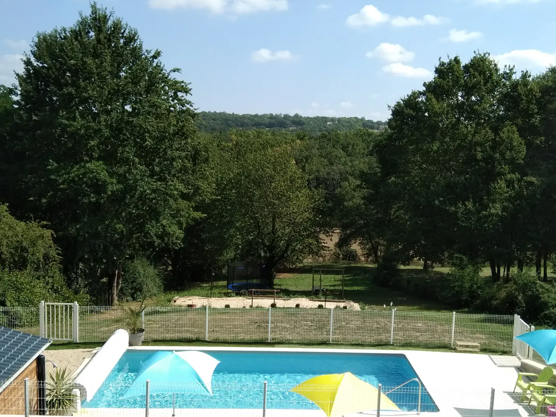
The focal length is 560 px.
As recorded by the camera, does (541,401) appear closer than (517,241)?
Yes

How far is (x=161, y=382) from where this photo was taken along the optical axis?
38.1 ft

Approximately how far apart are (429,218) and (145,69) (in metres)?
17.4

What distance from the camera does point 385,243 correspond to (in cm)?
4079

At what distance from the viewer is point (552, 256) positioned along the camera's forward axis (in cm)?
3525

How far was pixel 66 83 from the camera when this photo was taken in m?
27.1

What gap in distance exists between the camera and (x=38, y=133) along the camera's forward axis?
26678 millimetres

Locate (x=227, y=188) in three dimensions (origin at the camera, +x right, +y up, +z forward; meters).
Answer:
(-3.31, 1.33, 37.05)

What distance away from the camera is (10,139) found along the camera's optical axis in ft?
101

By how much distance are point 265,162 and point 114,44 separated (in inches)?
490

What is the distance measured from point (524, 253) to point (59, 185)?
23729mm

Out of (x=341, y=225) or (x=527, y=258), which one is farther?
(x=341, y=225)

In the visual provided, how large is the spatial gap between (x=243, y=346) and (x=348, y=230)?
95.3 feet

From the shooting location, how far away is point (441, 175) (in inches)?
1313

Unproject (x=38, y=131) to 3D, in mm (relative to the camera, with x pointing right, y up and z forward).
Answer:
(-11272, 3637, 27155)

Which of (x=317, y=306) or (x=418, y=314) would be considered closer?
(x=418, y=314)

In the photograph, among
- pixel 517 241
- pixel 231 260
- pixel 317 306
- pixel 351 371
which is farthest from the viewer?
pixel 231 260

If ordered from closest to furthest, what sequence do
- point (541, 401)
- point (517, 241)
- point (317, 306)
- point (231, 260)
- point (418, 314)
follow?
point (541, 401), point (418, 314), point (317, 306), point (517, 241), point (231, 260)

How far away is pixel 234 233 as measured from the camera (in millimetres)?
36114

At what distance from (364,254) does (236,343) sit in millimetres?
35253

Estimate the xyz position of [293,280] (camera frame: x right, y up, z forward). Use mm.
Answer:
(1143, -5334, 41681)

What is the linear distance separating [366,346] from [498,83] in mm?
20486

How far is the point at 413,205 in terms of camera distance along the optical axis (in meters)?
32.6
